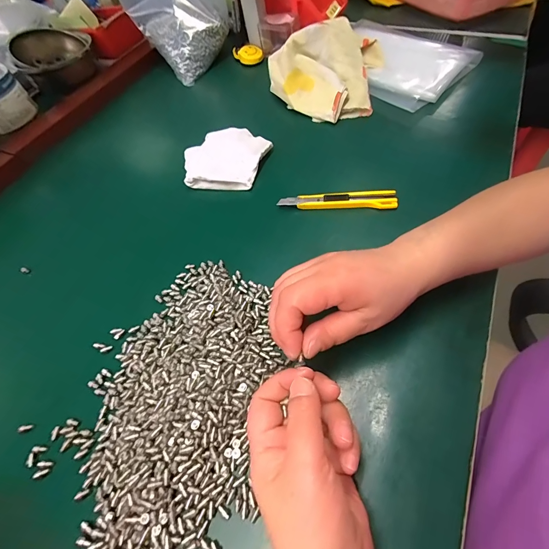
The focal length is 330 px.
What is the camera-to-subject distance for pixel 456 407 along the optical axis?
24.8 centimetres

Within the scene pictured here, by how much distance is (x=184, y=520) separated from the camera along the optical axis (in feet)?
0.826

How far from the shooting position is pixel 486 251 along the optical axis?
0.833ft

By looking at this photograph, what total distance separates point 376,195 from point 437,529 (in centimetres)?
29.3

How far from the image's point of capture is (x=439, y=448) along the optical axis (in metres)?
0.239

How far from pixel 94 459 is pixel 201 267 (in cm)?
17.7

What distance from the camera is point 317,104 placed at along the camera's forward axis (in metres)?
0.453

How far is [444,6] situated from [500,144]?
14.91 inches

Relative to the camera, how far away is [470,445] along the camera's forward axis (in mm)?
236

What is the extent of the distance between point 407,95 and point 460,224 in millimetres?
285

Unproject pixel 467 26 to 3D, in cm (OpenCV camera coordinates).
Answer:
(35.0, -44.8, 51.2)

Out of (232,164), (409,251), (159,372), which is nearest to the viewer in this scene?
(409,251)

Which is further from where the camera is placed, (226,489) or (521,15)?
(521,15)

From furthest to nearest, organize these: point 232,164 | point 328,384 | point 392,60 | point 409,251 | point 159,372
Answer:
point 392,60, point 232,164, point 159,372, point 409,251, point 328,384

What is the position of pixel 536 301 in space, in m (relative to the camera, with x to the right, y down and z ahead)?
(0.390, 0.039, 0.446)

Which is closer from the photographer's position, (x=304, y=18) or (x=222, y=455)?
(x=222, y=455)

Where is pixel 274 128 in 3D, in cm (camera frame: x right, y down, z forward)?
(0.3, -23.4, 50.1)

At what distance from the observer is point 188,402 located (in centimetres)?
27.7

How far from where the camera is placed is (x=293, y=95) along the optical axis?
45.8cm

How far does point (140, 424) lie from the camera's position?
0.283 metres

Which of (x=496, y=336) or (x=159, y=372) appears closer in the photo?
(x=159, y=372)

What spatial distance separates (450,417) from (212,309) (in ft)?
0.713

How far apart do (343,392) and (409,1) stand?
0.776 meters
